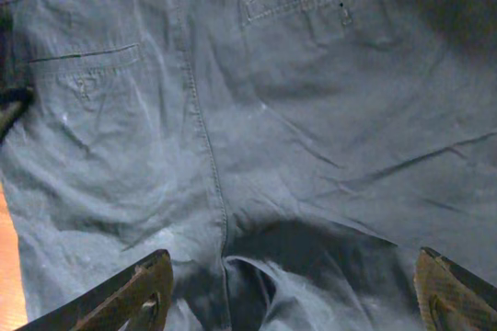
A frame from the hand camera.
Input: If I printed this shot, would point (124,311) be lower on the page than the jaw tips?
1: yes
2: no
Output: 1
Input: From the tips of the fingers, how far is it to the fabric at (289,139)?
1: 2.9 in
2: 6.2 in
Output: 2
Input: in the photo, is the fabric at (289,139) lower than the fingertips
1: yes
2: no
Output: 2
